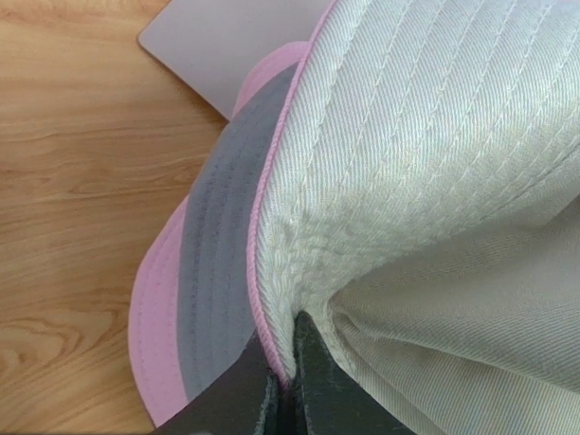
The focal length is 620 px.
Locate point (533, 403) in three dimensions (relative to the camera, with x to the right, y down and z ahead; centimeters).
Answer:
(7.0, 5.4, 17.4)

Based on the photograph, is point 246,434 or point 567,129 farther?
point 567,129

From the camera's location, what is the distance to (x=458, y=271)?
0.551ft

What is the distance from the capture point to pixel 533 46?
154 millimetres

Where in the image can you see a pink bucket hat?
(160, 331)

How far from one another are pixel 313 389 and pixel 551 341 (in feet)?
0.28

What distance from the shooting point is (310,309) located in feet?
0.50

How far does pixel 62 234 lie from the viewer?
0.29m

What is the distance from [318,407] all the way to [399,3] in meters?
0.10

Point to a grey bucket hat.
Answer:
[224, 246]

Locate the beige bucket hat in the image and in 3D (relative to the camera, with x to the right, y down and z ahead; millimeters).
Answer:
(559,188), at (70, -8, 160)

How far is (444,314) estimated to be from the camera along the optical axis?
16.3cm

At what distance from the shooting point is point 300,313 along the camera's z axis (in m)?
0.14

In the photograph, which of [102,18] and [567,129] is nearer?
[567,129]

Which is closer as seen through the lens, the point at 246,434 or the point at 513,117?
the point at 246,434

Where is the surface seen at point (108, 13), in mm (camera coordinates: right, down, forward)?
(-94, -105, 325)

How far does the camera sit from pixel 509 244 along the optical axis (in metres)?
0.17

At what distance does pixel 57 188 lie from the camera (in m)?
0.29

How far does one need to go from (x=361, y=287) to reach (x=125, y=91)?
0.20 meters

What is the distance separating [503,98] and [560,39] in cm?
2.3
